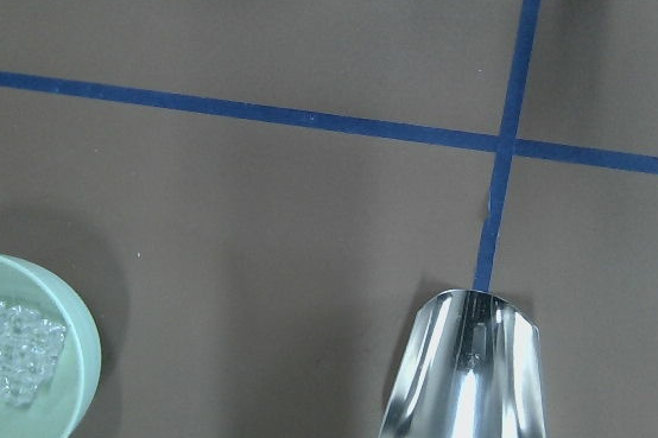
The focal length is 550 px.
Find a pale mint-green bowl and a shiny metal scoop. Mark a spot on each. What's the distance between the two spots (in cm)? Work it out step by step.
Pale mint-green bowl: at (30, 435), depth ≈ 35.4 cm
Shiny metal scoop: at (464, 430), depth ≈ 31.6 cm
Offset across the image ≈ 27.4 cm
Depth offset = 35.4 − 31.6 = 3.8 cm
Distance = √(offset across the image² + depth offset²) = √(27.4² + 3.8²) = 27.7 cm
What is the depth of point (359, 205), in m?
0.344
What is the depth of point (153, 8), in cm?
34.7
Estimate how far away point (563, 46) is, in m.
0.322
